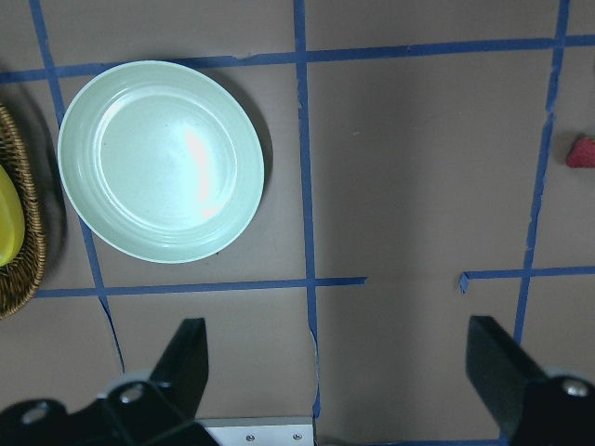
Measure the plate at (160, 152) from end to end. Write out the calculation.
Actual size ~ 19.5 cm
Edge pixels: (85, 86), (236, 237)
Apparent size = sqrt((236 - 85)**2 + (237 - 86)**2) = 214 px
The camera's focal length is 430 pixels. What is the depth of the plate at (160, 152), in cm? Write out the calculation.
Distance from the camera = focal length * actual size / apparent size = 430 * 19.5 / 214 = 39.2 cm
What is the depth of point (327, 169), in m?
0.440
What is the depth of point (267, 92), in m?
0.414
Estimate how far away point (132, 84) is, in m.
0.399
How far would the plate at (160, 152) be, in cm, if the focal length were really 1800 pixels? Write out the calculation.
Distance from the camera = focal length * actual size / apparent size = 1800 * 19.5 / 214 = 164.0 cm
